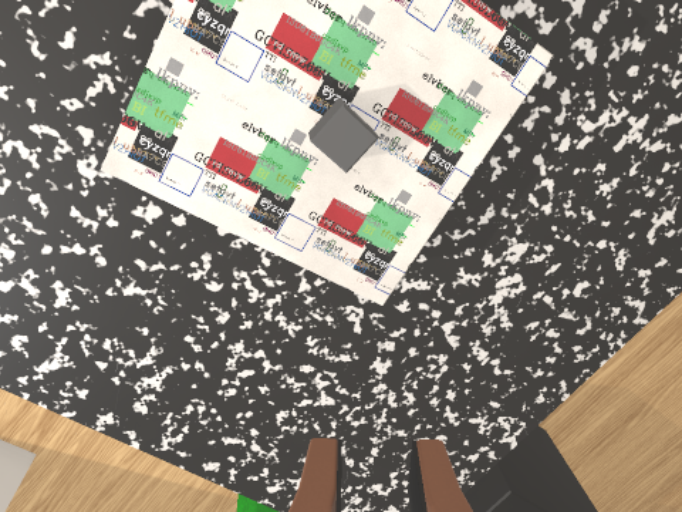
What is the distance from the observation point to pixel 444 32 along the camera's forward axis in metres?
0.301

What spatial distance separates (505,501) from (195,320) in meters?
0.976

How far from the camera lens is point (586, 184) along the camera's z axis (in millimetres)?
419

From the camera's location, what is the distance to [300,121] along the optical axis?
0.313 metres

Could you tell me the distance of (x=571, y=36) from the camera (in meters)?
0.371

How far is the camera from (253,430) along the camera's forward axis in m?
0.485

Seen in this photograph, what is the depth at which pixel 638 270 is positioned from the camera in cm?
45.9

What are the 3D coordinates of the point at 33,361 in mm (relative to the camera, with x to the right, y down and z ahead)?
(-248, 85, 432)

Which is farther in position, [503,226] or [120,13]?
[503,226]

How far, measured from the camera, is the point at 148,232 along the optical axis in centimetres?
39.8

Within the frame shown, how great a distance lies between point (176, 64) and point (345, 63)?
0.307 feet

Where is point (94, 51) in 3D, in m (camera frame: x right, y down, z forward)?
(-0.158, -0.131, 0.344)

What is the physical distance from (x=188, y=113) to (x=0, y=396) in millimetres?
1425

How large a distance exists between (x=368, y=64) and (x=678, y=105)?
260 mm

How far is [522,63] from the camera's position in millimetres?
313
